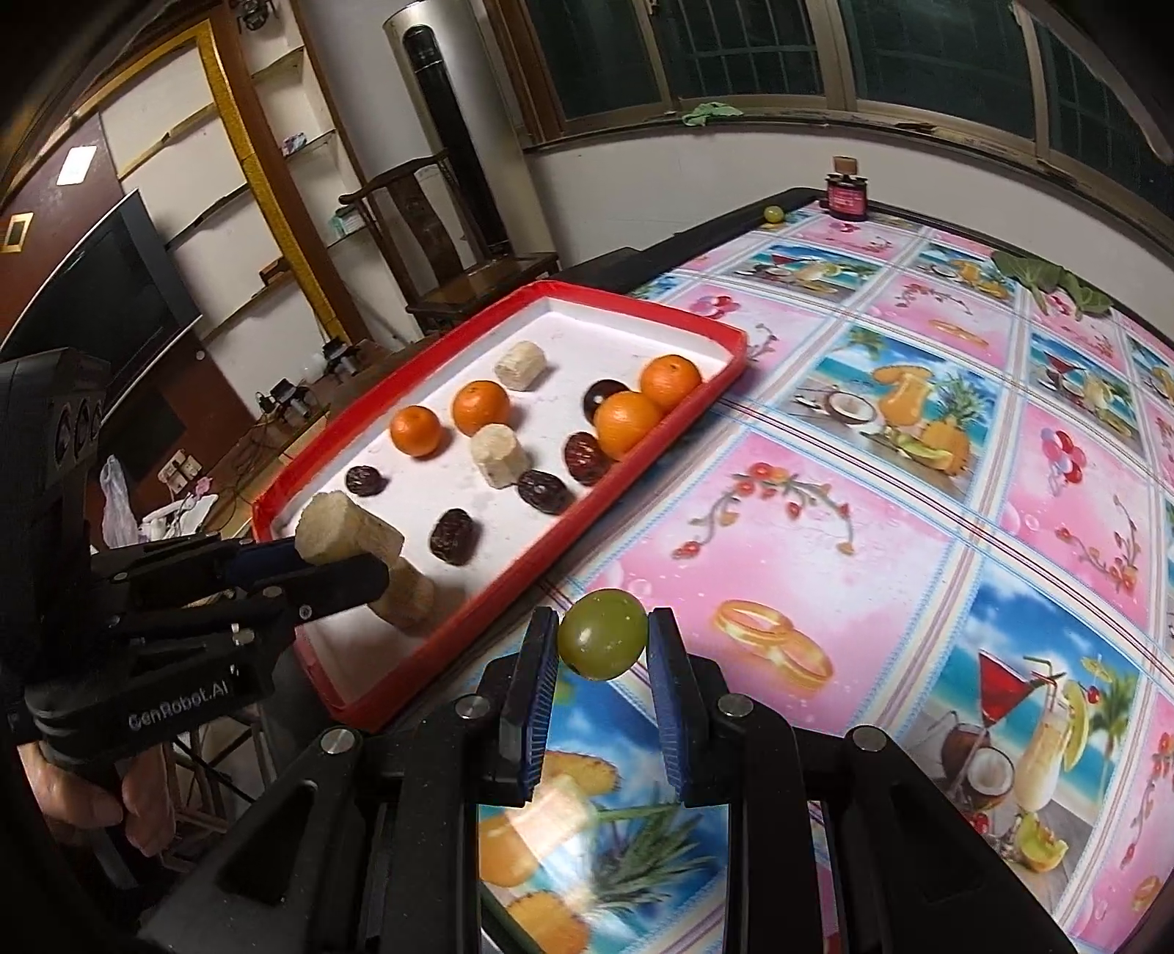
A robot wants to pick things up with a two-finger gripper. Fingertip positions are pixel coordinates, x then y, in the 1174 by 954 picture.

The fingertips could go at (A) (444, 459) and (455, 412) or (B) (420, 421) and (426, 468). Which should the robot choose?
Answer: B

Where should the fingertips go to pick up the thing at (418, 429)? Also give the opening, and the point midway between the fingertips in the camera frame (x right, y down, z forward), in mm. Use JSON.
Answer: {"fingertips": [[386, 445], [467, 436]], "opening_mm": 68, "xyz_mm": [-115, -42, 278]}

